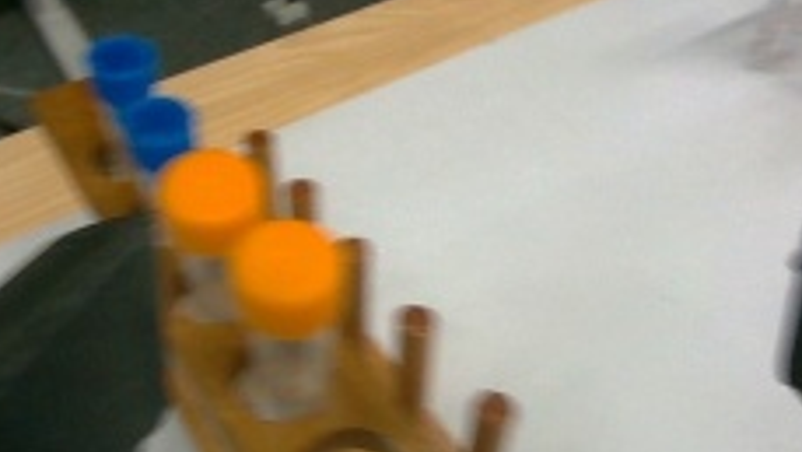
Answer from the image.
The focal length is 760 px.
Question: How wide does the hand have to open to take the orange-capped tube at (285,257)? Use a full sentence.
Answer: The width of the orange-capped tube at (285,257) is 1.7 centimeters.

